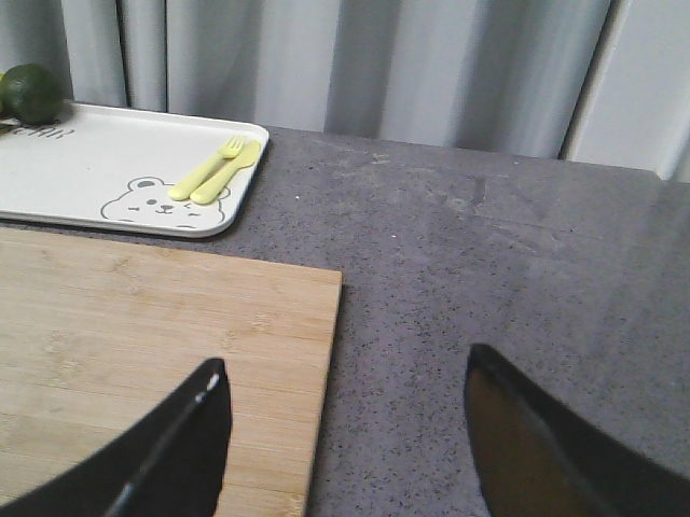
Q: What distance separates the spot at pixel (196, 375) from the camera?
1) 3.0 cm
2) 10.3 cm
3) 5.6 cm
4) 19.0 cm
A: 2
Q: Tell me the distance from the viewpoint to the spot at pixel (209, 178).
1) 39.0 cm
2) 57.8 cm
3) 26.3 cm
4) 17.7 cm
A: 2
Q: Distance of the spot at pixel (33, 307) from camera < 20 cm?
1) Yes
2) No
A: 2
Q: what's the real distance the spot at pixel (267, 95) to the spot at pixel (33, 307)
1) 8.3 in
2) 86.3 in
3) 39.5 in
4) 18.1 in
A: 4
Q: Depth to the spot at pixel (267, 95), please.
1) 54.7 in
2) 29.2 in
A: 2
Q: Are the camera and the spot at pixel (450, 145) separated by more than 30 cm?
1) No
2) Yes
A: 2
